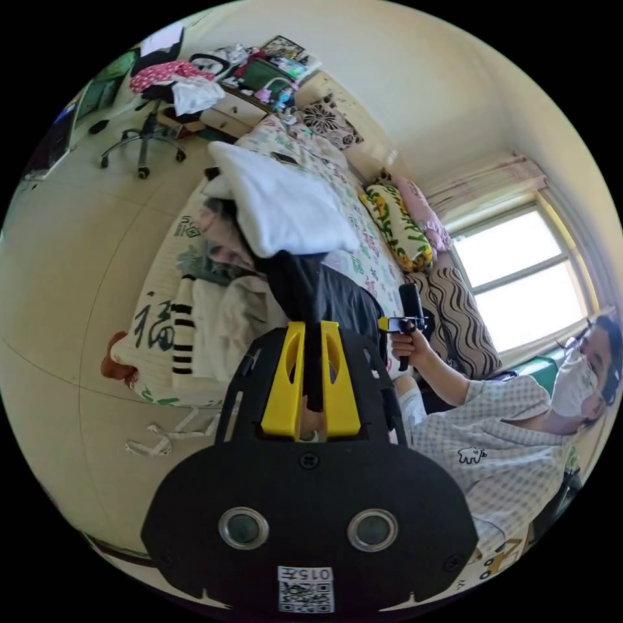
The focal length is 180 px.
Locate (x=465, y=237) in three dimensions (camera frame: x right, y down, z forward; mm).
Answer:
(2052, -1083, 1809)

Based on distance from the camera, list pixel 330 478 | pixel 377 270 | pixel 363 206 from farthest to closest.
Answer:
pixel 363 206, pixel 377 270, pixel 330 478

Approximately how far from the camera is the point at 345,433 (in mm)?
60

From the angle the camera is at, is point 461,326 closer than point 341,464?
No

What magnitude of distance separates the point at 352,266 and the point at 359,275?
6.9 cm

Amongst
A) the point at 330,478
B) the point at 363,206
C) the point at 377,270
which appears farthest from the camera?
the point at 363,206

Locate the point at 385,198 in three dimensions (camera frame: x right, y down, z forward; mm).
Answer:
(777, -1302, 1647)

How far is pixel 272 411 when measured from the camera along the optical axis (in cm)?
6.7

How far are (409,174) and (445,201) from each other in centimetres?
60.7

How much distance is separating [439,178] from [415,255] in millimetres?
1441

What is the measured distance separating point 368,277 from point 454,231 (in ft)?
6.636

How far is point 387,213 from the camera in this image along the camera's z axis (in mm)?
1665

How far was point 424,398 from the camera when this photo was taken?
1.181m

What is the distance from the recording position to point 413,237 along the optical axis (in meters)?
1.582

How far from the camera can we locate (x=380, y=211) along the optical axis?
1692 millimetres

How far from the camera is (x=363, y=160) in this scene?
173.7 cm

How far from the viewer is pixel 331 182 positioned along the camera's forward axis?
4.171 ft

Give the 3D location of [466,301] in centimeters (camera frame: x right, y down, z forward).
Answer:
(154.2, -16.9, 145.9)

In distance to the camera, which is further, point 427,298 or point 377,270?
point 427,298

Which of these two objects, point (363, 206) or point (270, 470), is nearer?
point (270, 470)

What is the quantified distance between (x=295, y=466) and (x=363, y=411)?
34 millimetres

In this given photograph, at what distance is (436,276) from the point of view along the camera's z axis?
1.715 m

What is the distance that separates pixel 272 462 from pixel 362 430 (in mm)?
35
